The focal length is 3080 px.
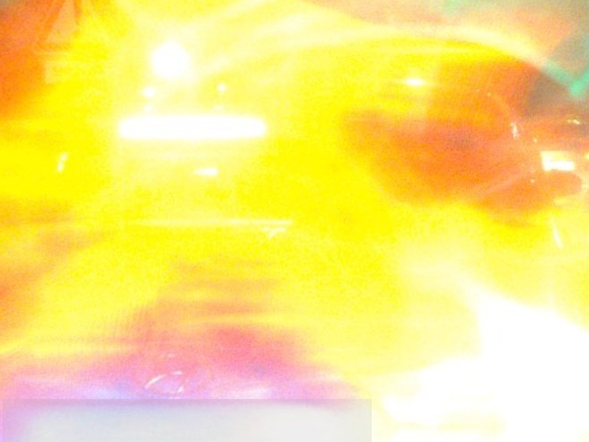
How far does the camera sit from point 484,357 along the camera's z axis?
5562 millimetres

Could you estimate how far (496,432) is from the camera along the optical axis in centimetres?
555

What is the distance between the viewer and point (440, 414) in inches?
218

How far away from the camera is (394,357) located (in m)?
5.51

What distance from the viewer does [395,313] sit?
216 inches

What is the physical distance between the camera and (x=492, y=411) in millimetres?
5555

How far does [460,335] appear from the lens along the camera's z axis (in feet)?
18.1

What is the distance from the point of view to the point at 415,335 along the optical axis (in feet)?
18.0

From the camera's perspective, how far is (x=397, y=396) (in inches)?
216
